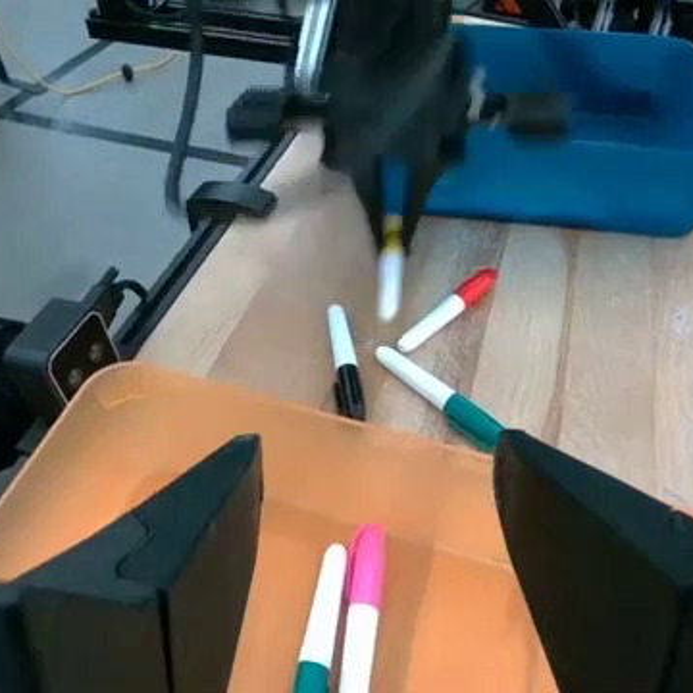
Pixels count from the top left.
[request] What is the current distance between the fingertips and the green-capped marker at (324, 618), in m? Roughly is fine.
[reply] Something like 0.16 m.
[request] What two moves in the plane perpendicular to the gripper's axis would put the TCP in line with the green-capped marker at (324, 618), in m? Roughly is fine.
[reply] Move the gripper 0.01 m to the left and 0.13 m down.
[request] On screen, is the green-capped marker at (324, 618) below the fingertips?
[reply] Yes.
